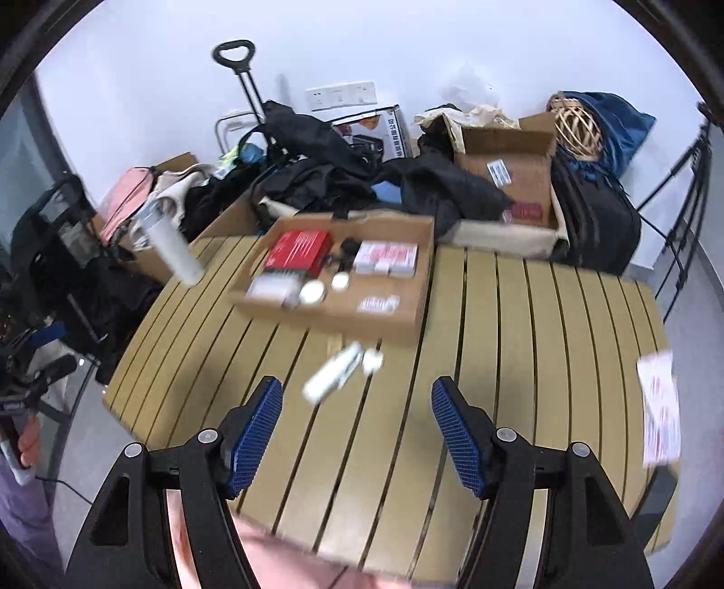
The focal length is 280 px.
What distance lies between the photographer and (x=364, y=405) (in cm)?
35.1

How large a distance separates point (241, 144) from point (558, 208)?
3.077 feet

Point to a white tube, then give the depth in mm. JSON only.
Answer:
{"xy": [332, 373], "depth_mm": 360}

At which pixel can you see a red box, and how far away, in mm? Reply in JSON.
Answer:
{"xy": [297, 252], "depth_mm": 500}

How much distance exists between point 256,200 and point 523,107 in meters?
0.862

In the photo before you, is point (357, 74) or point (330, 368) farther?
point (357, 74)

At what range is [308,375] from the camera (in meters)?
0.389

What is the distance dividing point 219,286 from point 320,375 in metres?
0.343

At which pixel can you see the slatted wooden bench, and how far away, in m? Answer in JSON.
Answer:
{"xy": [520, 344], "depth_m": 0.356}

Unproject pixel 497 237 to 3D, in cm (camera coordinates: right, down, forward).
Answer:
(27.4, -13.7, 48.3)

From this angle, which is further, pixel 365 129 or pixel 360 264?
pixel 365 129

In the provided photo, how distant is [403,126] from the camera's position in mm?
760

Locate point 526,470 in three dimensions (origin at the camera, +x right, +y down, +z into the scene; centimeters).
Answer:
(4.4, 4.3, 5.4)

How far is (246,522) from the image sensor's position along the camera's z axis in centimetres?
26.6

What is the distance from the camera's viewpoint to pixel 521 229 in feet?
1.531

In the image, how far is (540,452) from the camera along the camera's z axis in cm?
6.2

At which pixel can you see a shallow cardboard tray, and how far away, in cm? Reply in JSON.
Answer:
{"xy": [335, 312], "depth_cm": 36.7}

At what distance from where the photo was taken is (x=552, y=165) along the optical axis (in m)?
0.519

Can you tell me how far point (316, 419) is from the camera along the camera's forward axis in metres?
0.348

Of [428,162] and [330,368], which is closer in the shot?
[330,368]

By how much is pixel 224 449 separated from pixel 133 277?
1.032 m
